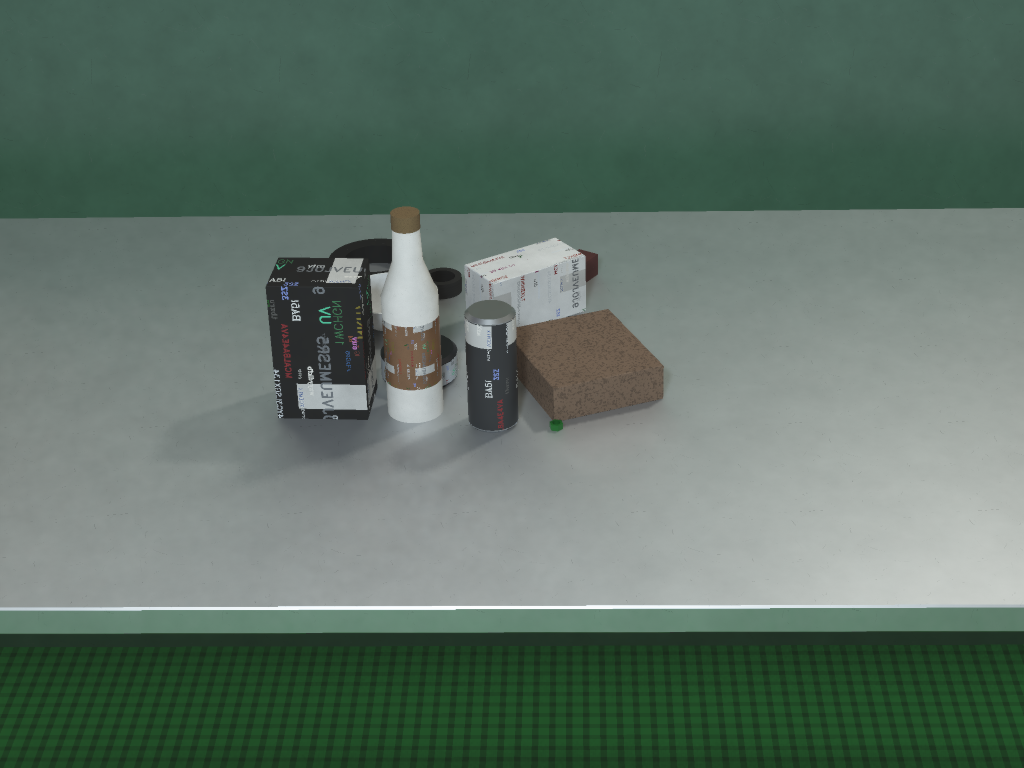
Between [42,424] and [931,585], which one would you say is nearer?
[931,585]

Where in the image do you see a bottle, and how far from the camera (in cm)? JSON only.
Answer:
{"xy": [411, 326], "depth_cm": 197.2}

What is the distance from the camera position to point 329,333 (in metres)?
1.988

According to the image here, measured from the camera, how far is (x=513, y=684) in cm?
295.6

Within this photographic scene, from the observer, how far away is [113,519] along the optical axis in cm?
187.8

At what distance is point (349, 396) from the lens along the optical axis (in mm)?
2023

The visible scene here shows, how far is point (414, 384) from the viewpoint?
200.5 cm

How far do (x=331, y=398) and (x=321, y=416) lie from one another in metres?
0.026

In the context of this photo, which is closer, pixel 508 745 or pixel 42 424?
pixel 42 424

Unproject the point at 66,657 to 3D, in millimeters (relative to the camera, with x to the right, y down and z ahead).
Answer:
(-711, 436, 3043)

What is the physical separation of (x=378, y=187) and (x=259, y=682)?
2.723ft

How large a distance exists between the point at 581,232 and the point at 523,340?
1.252 feet

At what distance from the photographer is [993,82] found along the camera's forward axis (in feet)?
8.408

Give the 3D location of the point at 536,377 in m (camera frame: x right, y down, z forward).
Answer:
(0.026, -0.007, 2.047)

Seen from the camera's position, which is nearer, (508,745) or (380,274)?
(380,274)

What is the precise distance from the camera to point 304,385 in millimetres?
2021

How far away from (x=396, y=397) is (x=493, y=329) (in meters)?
0.147

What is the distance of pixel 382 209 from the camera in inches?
105.43
